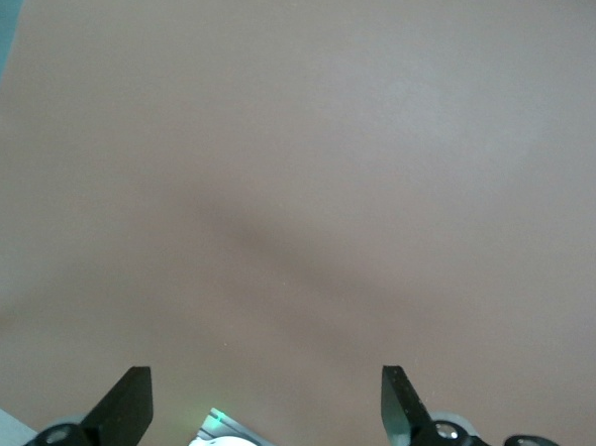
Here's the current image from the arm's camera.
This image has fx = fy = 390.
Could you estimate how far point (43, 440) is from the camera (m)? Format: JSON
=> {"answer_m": 0.101}
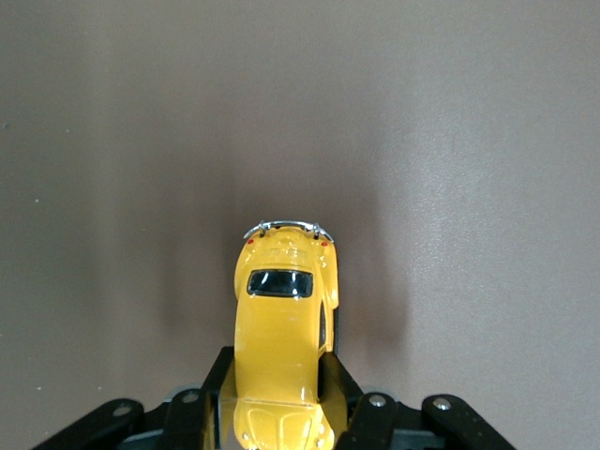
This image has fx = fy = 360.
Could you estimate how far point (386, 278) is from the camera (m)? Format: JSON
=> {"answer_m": 0.166}
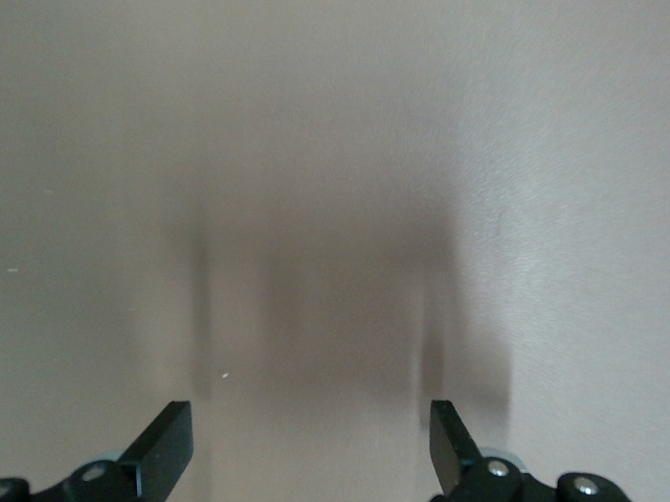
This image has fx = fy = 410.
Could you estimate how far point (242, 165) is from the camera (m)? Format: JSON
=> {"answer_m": 0.157}
